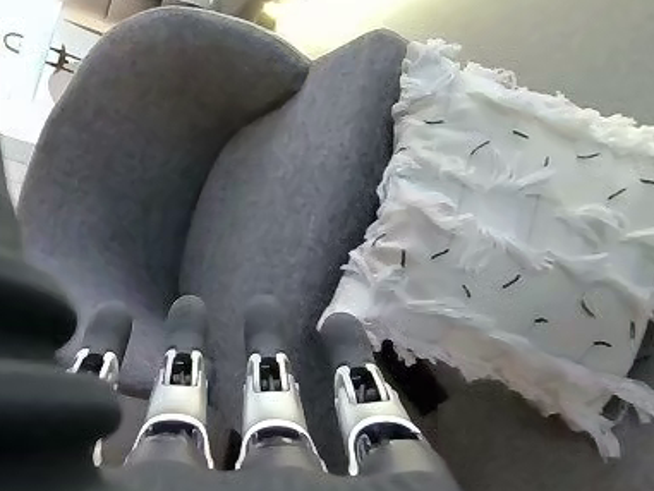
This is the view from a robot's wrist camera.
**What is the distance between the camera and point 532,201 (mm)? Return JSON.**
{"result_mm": 676}

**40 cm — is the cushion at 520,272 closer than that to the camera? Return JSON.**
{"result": false}

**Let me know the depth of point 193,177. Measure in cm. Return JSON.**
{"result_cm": 117.0}

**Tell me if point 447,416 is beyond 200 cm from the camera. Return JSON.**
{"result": false}

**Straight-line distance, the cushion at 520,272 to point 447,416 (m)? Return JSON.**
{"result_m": 0.411}

